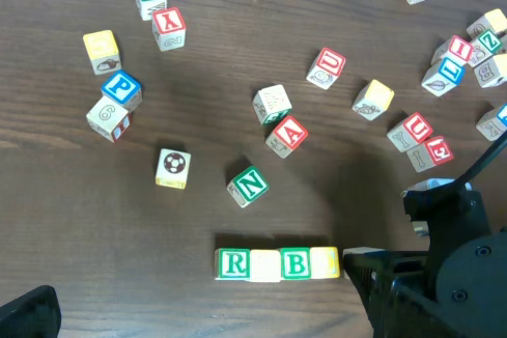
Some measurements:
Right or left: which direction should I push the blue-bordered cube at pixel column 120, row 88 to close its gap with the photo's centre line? right
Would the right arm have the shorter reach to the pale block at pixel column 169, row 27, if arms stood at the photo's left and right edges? no
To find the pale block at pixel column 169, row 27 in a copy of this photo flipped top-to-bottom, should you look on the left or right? left
